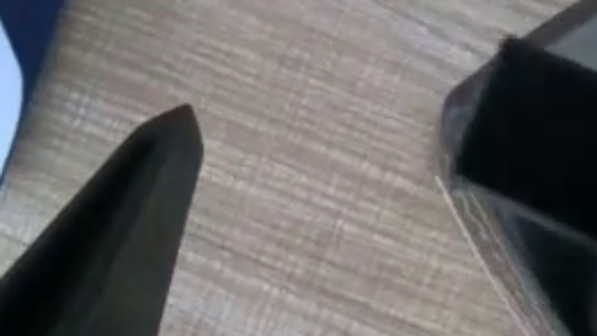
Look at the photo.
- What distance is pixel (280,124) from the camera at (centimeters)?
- Pixel (280,124) sits about 17.1 centimeters away.
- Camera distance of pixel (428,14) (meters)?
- 0.168 meters or so.
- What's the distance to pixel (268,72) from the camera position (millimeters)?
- It's 172 millimeters away.
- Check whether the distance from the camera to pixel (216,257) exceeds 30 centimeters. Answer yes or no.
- No
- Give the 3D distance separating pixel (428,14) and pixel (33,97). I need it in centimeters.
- ~9.0 centimeters
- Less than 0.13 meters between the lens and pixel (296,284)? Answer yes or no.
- No
